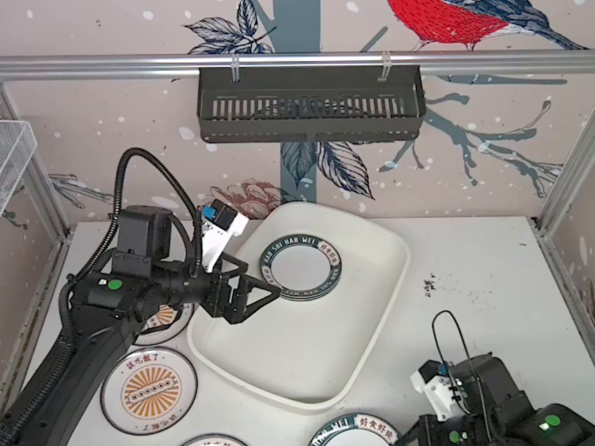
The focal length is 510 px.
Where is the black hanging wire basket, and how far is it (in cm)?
(263, 108), 106.9 cm
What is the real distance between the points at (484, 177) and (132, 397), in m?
0.905
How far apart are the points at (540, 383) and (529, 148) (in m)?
0.502
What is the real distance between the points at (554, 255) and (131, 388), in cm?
101.5
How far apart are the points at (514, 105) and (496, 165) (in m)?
0.157
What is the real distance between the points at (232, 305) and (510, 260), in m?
0.778
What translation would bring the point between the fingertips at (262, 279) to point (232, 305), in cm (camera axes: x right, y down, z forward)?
-3.6, 3.3, -8.7
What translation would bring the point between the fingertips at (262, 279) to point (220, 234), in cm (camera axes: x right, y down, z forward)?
-5.3, -6.1, -7.9
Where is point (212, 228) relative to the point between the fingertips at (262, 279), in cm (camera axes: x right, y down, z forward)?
-6.3, -6.8, -8.9
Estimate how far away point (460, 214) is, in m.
1.255
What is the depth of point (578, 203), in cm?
117.4
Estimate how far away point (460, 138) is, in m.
1.105
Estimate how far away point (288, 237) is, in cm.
116.5
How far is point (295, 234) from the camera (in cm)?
118.1
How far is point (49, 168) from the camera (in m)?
1.148
